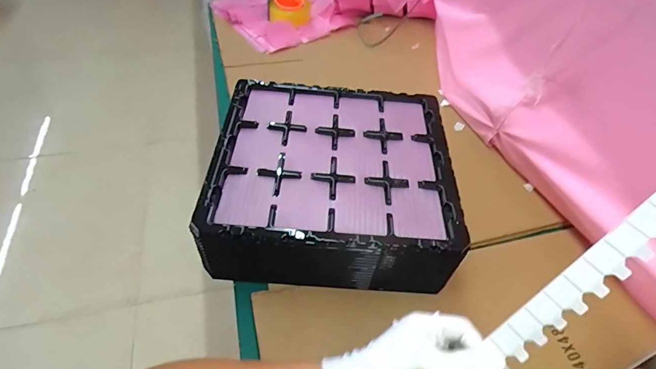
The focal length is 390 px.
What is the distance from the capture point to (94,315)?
4.159ft

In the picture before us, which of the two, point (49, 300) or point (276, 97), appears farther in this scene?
point (49, 300)

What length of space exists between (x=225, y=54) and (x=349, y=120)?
0.519m

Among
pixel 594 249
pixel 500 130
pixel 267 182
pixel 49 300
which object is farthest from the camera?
pixel 49 300

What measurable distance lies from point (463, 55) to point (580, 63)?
0.270 meters

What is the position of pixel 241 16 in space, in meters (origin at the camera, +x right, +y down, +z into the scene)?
(-0.250, -0.487, 1.112)

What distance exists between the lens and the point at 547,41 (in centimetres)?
67.3

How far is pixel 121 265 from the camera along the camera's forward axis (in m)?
1.483

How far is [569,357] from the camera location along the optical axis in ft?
1.857

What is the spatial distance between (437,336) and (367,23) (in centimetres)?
102.3

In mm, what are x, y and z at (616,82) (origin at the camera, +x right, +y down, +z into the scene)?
(434, -153, 582)

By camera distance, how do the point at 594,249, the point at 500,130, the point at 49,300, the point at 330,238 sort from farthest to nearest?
the point at 49,300 → the point at 500,130 → the point at 330,238 → the point at 594,249

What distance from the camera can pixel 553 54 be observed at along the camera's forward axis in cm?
66.5

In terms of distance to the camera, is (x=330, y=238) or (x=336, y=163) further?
(x=336, y=163)

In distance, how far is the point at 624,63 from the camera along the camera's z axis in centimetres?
56.5

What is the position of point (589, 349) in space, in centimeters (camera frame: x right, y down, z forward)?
(38.6, 24.4, 57.0)

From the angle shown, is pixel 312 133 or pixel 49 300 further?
pixel 49 300

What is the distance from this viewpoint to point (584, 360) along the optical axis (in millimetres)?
560

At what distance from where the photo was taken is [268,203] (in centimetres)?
55.5

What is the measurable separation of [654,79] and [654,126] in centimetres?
6.5

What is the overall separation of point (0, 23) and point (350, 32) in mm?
1842

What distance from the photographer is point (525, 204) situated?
89.5 cm

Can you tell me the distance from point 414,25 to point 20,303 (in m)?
1.757
